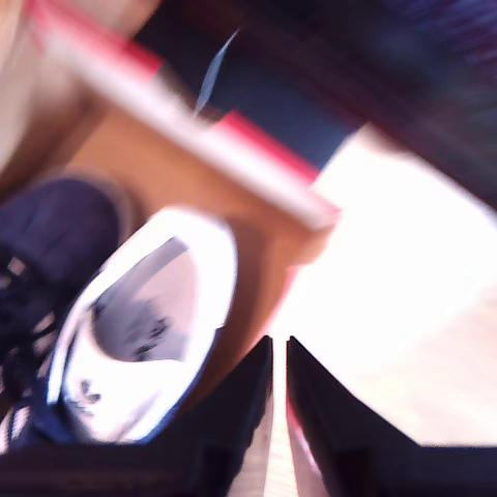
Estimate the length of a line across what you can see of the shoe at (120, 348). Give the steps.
Physical size ≈ 8.1 cm
Endpoints: (69, 310), (185, 396)
Apparent size = sqrt((185 - 69)^2 + (396 - 310)^2) = 144 px
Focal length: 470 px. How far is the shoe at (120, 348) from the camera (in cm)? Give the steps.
Depth = focal length * physical size / apparent size = 470 * 8.1 / 144 = 26.4 cm
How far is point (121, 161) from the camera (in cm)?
35.7
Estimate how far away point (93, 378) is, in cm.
24.1
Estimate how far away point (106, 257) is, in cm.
30.3
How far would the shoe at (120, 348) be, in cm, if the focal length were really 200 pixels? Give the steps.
Depth = focal length * physical size / apparent size = 200 * 8.1 / 144 = 11.2 cm
